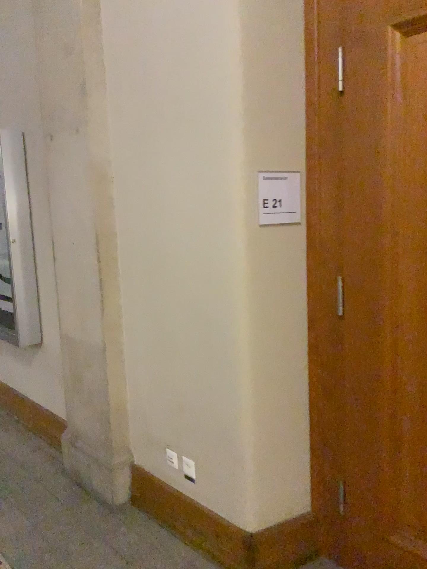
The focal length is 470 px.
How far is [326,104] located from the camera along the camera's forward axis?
1.87 m

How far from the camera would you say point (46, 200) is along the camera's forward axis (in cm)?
290

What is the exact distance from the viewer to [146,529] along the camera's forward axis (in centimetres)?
242

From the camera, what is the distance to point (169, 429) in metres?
2.38

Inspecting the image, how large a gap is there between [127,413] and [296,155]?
5.36 ft

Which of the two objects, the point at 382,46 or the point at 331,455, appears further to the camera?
the point at 331,455

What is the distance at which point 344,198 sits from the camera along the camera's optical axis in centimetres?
186

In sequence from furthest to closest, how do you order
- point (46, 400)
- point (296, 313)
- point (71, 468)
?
1. point (46, 400)
2. point (71, 468)
3. point (296, 313)

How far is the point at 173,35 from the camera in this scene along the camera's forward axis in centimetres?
201

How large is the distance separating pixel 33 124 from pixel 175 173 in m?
1.31

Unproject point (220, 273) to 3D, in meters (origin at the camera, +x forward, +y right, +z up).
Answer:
(1.97, 0.03, 0.02)

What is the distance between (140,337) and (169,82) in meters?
1.26

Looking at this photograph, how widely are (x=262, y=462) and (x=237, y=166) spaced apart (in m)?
1.22

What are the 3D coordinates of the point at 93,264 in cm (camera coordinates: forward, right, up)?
(250, -63, 7)

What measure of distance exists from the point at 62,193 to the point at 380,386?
76.9 inches

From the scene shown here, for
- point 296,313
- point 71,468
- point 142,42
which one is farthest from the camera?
point 71,468

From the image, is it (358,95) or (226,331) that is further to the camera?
(226,331)

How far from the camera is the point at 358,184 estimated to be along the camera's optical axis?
5.93ft

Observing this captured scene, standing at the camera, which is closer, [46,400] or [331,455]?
[331,455]

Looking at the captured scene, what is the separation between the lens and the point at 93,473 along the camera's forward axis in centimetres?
273

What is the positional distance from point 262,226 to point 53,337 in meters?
2.00

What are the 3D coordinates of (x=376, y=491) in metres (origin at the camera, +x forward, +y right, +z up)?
(1.90, 0.66, -0.86)

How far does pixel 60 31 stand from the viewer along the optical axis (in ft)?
8.14
